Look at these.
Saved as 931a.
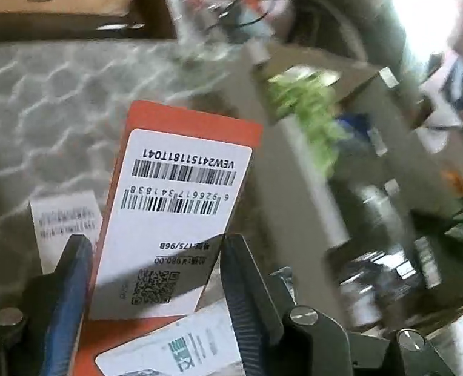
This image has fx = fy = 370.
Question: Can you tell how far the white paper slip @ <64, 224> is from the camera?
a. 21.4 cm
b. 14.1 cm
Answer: a. 21.4 cm

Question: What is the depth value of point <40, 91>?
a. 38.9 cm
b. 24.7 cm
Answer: b. 24.7 cm

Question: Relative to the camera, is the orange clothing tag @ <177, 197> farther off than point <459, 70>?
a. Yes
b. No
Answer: b. No

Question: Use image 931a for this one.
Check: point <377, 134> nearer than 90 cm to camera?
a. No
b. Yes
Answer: b. Yes

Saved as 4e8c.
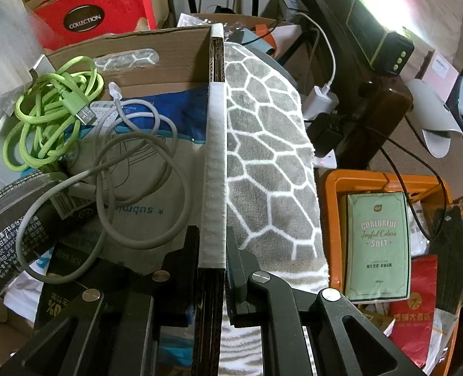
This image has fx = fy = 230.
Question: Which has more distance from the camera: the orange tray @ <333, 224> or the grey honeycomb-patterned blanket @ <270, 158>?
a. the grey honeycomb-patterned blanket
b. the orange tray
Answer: b. the orange tray

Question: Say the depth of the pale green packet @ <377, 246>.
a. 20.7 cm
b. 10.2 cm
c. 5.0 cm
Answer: a. 20.7 cm

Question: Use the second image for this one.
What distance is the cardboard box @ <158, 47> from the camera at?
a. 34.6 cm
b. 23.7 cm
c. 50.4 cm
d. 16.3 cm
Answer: d. 16.3 cm

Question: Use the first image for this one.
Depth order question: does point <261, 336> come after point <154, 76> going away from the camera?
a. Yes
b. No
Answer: b. No

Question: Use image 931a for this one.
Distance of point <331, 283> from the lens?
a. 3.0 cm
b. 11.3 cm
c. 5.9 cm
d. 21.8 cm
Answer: d. 21.8 cm

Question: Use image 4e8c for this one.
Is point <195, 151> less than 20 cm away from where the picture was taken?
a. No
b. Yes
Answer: b. Yes

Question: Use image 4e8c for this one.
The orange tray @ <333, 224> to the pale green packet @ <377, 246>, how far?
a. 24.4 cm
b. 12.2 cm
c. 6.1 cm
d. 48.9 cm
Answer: c. 6.1 cm

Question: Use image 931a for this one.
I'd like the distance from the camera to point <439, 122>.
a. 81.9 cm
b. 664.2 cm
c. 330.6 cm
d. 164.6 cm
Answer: a. 81.9 cm

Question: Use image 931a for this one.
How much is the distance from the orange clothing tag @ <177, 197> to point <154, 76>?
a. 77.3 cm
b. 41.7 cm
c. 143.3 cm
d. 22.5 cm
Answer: d. 22.5 cm

